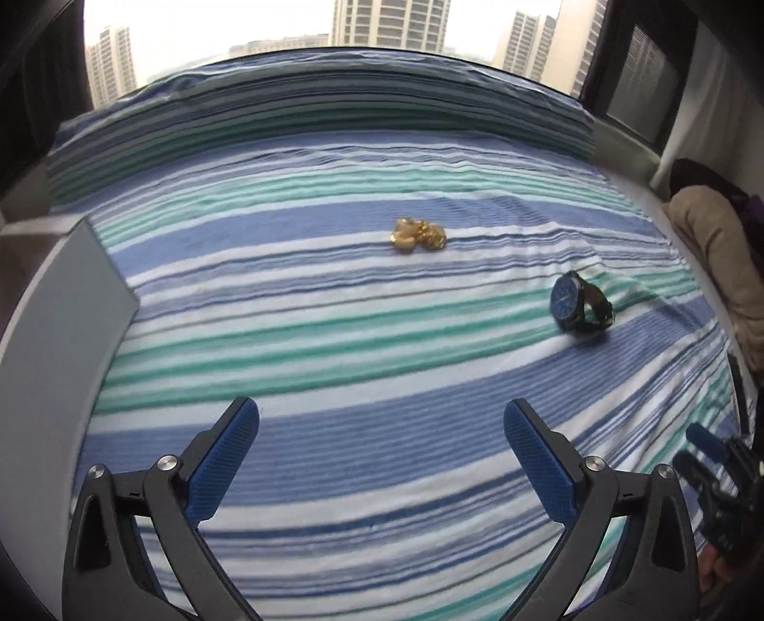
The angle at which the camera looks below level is 55°.
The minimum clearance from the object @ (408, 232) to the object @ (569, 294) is 4.1 inches.
